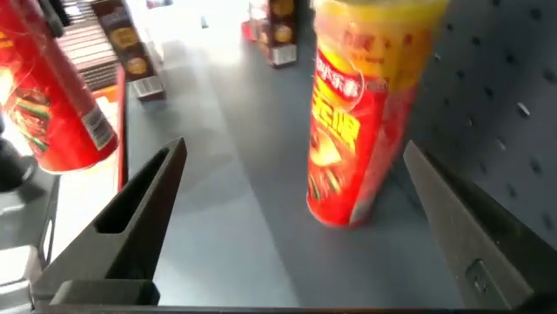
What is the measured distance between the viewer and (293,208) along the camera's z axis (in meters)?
0.315

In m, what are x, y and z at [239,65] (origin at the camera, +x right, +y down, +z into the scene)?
(-0.068, -0.164, 0.515)

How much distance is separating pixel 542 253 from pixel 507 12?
173 mm

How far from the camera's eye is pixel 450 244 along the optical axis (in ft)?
0.299

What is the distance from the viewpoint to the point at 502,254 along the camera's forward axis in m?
0.070

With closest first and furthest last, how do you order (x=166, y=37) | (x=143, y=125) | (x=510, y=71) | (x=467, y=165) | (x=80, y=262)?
(x=80, y=262) → (x=510, y=71) → (x=467, y=165) → (x=143, y=125) → (x=166, y=37)

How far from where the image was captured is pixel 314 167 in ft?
0.847

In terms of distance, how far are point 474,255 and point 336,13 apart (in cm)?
12.6

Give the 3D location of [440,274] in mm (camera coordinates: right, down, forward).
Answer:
(152, 109, 261)

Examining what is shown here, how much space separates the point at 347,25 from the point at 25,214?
57.5 centimetres

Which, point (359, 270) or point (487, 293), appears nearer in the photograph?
point (487, 293)

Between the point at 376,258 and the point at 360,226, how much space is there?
35 mm

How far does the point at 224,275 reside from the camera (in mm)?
271

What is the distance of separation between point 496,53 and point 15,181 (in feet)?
2.159

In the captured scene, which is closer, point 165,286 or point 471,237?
point 471,237

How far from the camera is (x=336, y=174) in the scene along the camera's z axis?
9.22 inches

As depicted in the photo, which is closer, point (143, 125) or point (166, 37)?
point (143, 125)

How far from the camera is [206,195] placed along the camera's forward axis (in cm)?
32.9

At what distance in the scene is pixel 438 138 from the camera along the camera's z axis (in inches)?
10.17

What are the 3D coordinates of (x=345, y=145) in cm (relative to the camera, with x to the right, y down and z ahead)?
(5.0, -0.8, 20.8)

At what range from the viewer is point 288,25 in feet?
1.494

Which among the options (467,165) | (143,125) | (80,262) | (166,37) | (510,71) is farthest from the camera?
(166,37)

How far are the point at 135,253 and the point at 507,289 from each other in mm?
95
